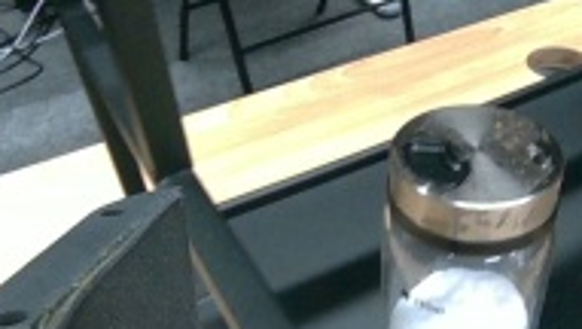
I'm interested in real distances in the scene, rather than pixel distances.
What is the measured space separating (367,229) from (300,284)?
4.3 centimetres

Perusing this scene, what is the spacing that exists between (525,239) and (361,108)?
23.5cm

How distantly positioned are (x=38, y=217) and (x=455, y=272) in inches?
9.01

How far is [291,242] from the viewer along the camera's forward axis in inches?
11.48

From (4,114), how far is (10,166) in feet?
0.794

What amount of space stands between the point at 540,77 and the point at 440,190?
0.262 metres

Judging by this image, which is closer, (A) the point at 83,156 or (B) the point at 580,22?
(A) the point at 83,156

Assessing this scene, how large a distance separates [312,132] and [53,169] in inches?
5.44

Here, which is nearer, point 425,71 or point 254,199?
point 254,199

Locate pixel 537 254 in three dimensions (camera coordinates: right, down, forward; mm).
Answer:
(73, 26, 186)

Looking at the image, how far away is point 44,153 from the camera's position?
1.593 m

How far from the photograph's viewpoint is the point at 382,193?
1.026ft

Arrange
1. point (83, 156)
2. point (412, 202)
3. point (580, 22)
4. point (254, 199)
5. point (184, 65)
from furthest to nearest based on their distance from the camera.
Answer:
point (184, 65) > point (580, 22) > point (83, 156) > point (254, 199) > point (412, 202)

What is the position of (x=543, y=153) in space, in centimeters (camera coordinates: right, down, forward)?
(7.3, -0.3, 18.2)

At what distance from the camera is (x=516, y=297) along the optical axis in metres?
0.191

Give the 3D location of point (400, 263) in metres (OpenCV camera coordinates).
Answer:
(0.034, 0.030, 0.199)

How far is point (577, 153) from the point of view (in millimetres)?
329

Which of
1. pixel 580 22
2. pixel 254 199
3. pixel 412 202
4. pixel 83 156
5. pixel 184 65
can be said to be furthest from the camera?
pixel 184 65

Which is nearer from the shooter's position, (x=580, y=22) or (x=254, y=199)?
(x=254, y=199)

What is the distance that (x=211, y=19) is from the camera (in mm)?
2080

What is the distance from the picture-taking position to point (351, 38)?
6.305ft

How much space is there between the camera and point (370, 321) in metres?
0.252

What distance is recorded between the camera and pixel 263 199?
0.309m
